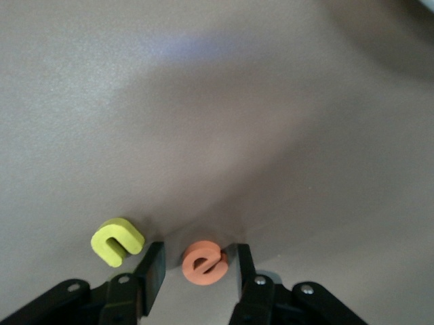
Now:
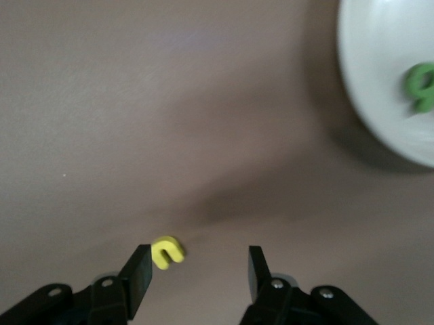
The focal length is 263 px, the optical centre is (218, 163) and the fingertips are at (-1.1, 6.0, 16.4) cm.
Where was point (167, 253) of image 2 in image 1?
[119, 243]
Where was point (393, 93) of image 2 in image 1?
out of view
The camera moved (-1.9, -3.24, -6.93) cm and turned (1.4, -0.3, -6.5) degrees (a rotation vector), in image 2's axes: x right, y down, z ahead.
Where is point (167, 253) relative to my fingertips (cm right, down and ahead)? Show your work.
In image 1: (119, 243)
Lens distortion: small
With the camera's turn undone = (119, 243) rotated by (-1.4, 0.3, 6.5) degrees = (111, 238)
Parallax in x = 111 - 167 = -56 px
Pixels from centre = 111 - 218 = -107 px
Depth = (focal length * move right - pixels from centre * move ahead) / parallax = (263 * (-1.9) - (-107) * (-6.93)) / (-56) = (-499.7 - 741.51) / (-56) = -1241.21 / (-56) = 22.2 cm
Right of the camera = (x - centre x) * depth / focal length = (167 - 218) * 22.2 / 263 = -4.3 cm
Down from the camera = (y - centre y) * depth / focal length = (253 - 163) * 22.2 / 263 = 7.6 cm
Offset = (right, down, depth) - fingertips = (-4.3, 7.6, 22.2) - (-1.1, 6.0, 16.4) = (-3.2, 1.6, 5.8) cm
If I closed now, would that point be between the fingertips? no
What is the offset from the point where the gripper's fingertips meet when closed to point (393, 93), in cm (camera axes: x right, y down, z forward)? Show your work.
In image 1: out of view, so can't triangulate
Depth by eye: about 18.4 cm
Right of the camera: about 12.4 cm
Down from the camera: about -5.0 cm
Offset = (right, down, depth) - fingertips = (12.4, -5.0, 18.4) - (-1.1, 6.0, 16.4) = (13.5, -11.0, 2.0) cm
If I closed now, would that point be between the fingertips? no
